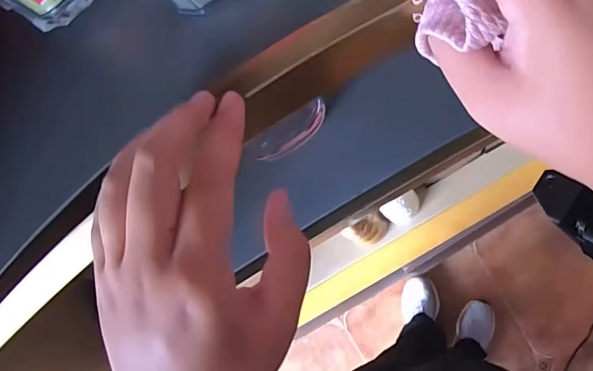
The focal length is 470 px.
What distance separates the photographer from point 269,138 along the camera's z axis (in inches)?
25.29

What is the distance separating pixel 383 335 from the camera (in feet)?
4.812

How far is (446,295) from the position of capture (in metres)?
1.410

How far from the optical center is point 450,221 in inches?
37.31

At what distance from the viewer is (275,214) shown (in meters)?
0.222

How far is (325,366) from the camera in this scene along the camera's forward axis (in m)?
1.518

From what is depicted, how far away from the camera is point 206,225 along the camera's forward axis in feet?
0.617

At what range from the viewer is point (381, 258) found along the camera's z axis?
3.152 feet

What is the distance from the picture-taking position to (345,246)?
96.4 cm
